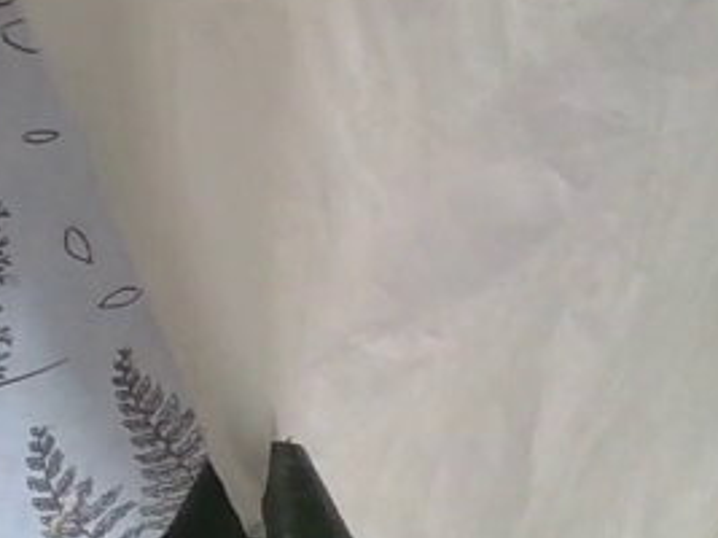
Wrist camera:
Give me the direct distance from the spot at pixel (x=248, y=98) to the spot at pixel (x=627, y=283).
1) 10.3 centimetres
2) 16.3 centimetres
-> 1
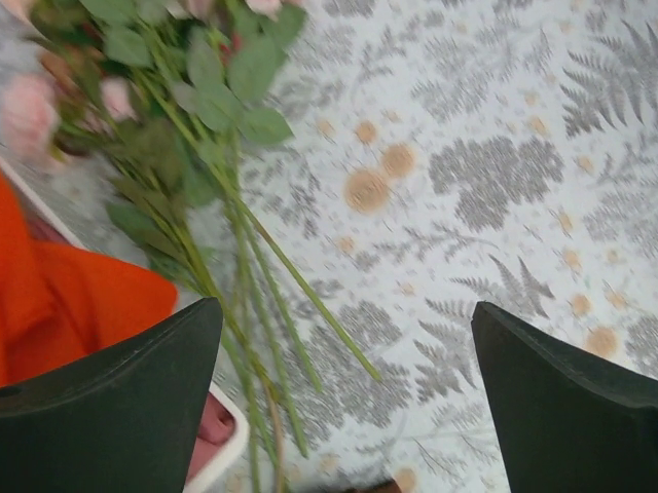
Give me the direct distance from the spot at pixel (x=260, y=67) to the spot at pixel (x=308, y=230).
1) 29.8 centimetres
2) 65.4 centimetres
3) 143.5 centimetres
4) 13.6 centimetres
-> 4
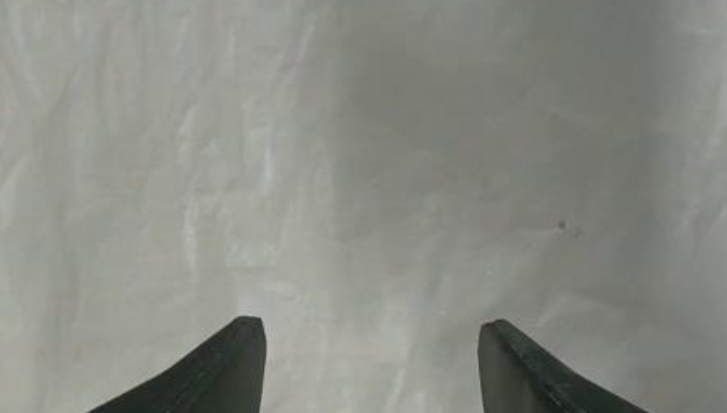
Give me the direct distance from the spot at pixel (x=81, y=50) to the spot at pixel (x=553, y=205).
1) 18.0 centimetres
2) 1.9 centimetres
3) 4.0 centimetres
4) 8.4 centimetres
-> 1
